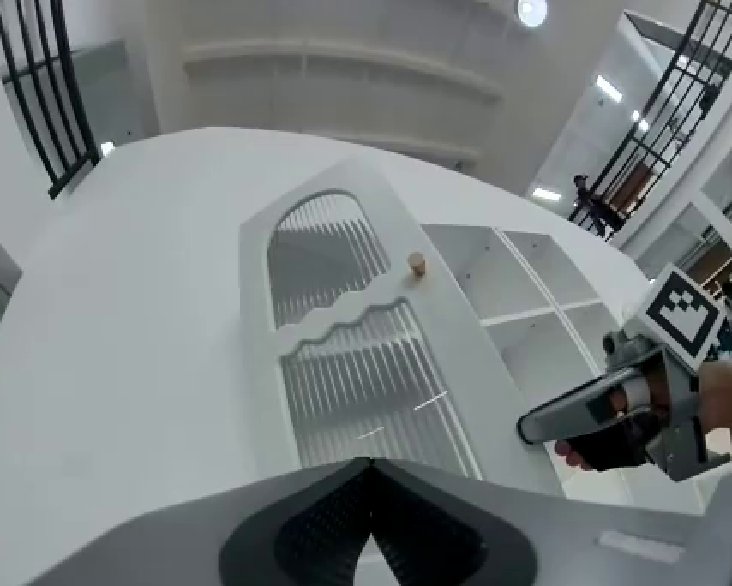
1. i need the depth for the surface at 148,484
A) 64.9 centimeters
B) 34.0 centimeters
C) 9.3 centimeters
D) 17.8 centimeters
B
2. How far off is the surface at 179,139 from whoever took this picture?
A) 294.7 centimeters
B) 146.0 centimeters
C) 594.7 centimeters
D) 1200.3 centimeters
B
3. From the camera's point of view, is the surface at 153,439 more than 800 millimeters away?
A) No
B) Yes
A
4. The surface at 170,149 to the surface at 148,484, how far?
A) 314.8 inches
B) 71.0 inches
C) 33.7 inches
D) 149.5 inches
B
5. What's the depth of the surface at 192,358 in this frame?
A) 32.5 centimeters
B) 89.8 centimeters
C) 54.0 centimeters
C
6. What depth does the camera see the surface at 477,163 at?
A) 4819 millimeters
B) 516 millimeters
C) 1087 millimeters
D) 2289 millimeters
A
